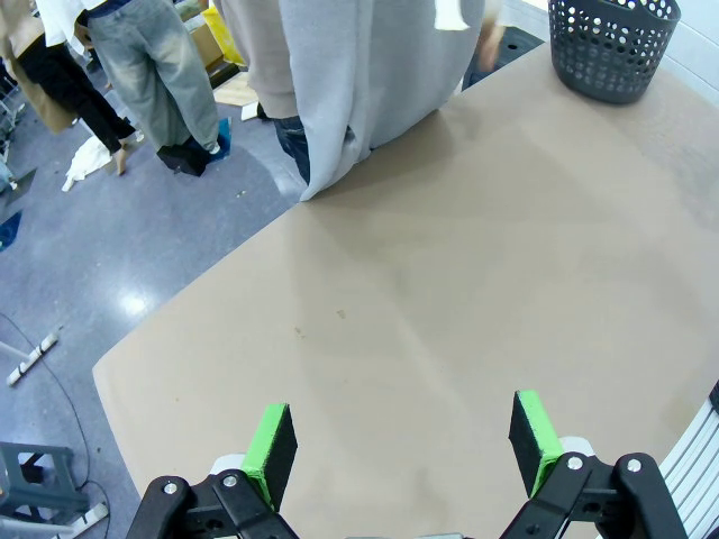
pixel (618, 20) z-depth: 40.8 centimetres
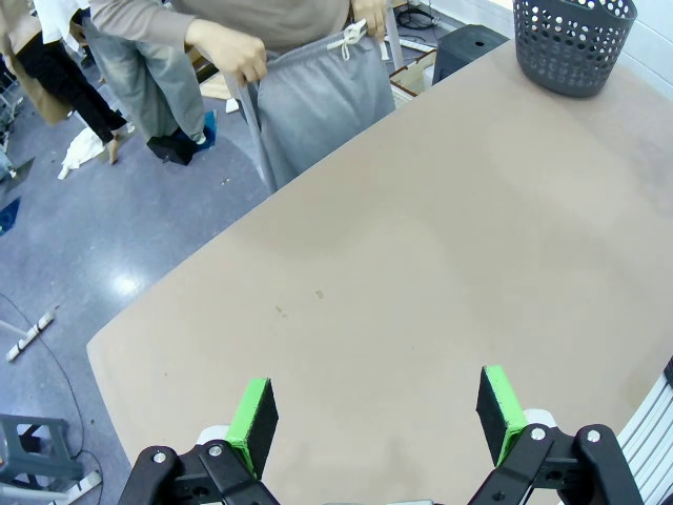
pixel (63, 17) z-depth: 109.5 centimetres
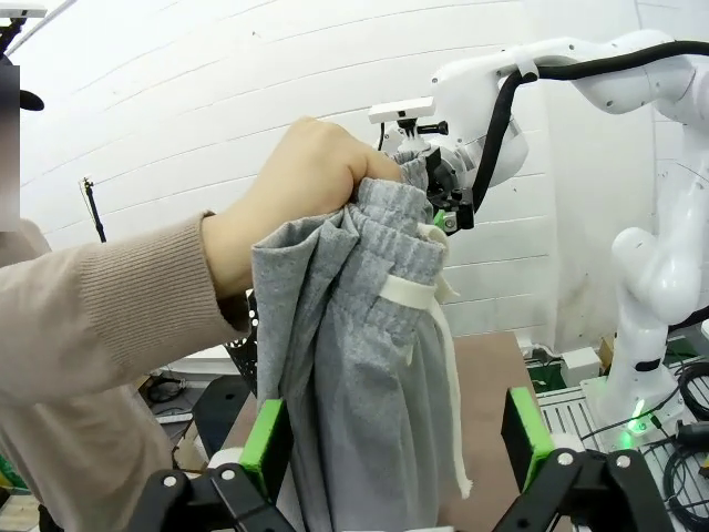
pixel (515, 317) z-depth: 188.1 centimetres
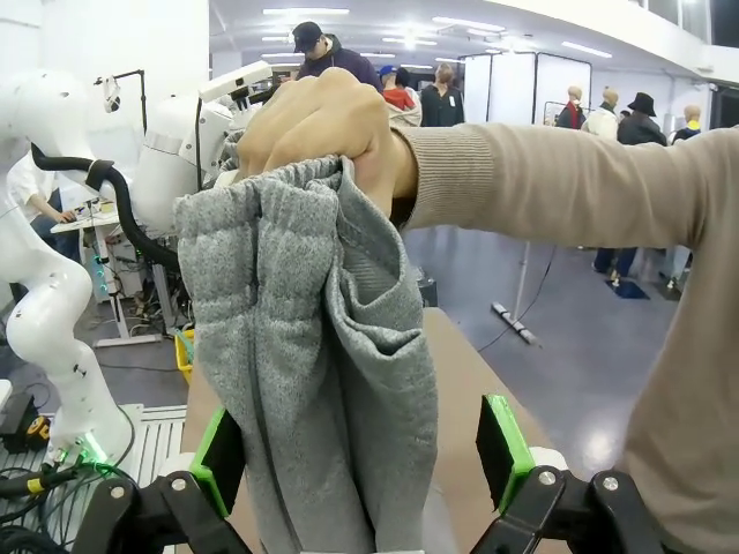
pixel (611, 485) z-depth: 8.2 centimetres
